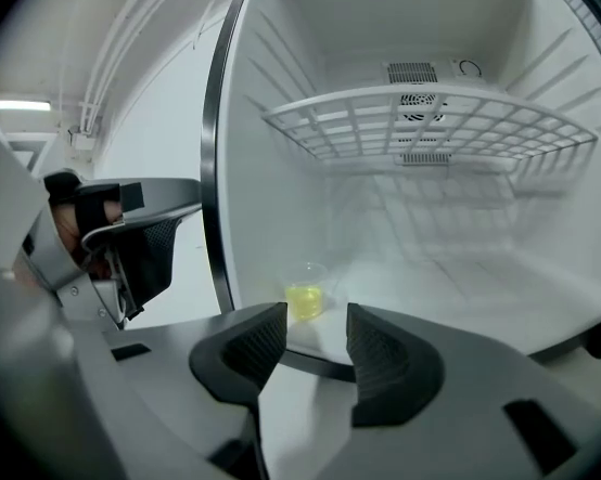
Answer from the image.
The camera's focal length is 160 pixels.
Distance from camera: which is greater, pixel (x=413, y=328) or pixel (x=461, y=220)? pixel (x=461, y=220)
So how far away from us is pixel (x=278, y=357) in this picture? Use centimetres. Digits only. 10.6
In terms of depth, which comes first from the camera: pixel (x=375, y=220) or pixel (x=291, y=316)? pixel (x=291, y=316)
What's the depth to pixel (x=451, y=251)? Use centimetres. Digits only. 20.5
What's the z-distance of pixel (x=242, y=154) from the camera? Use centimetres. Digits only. 10.5
